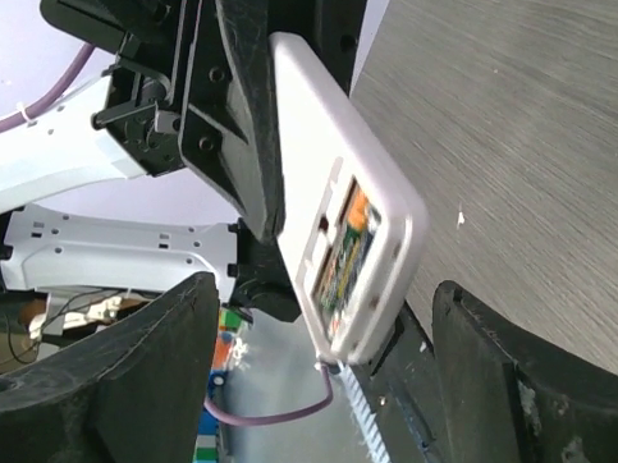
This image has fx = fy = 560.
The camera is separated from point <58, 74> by 72 cm.
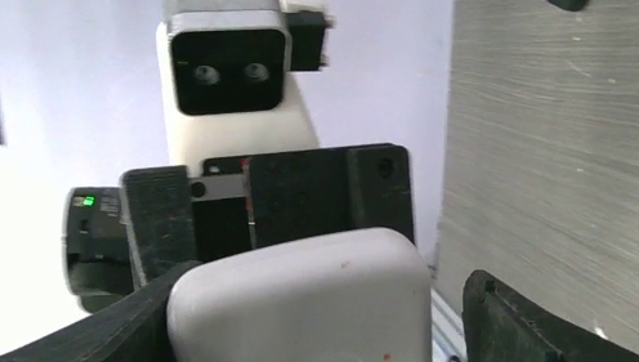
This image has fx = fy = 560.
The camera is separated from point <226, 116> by 22 cm.
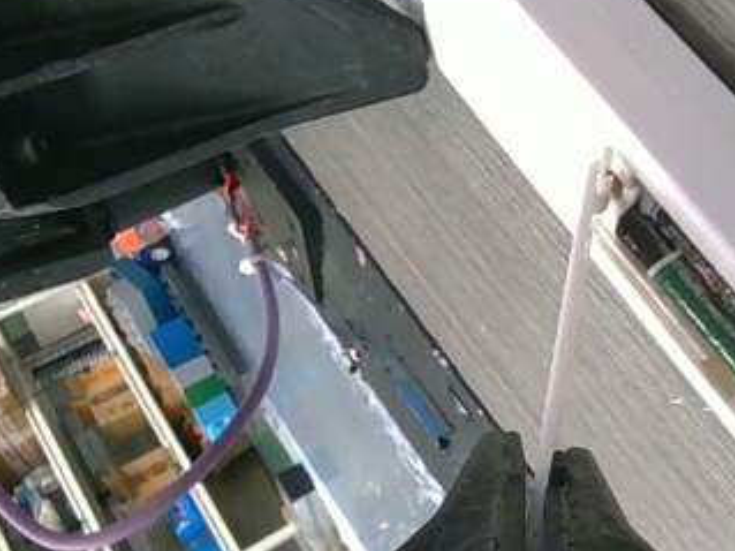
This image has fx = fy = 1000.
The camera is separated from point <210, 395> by 89 cm.
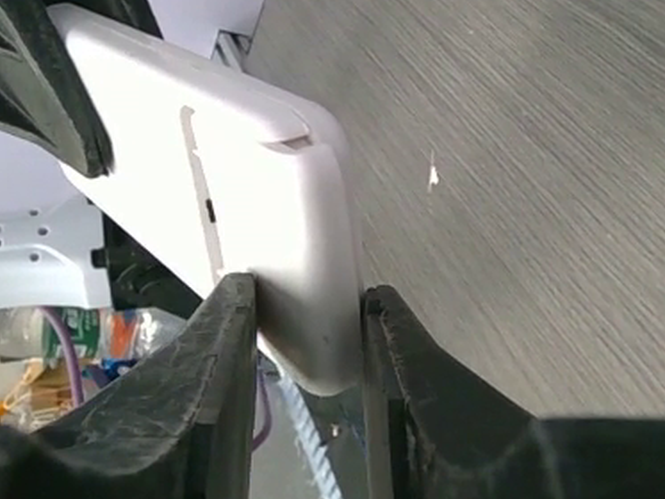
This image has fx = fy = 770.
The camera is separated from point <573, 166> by 35 cm.
